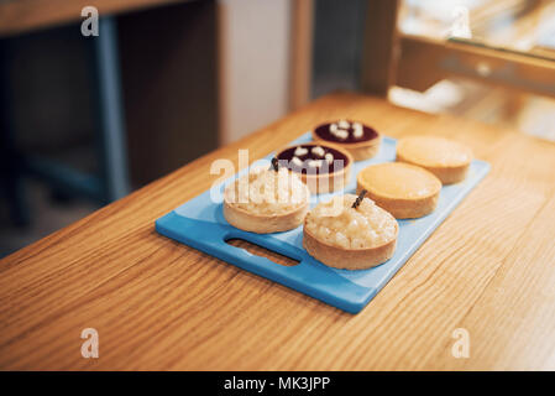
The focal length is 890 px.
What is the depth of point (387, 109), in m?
1.115
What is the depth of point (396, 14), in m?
1.076
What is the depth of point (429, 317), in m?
0.739
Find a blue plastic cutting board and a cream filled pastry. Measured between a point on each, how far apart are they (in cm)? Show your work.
Blue plastic cutting board: pixel (309, 270), depth ≈ 78.1 cm
Cream filled pastry: pixel (266, 201), depth ≈ 82.9 cm
Offset across the image ≈ 7.2 cm
Depth offset = 82.9 - 78.1 = 4.8 cm
Distance = sqrt(offset across the image^2 + depth offset^2) = sqrt(7.2^2 + 4.8^2) = 8.7 cm
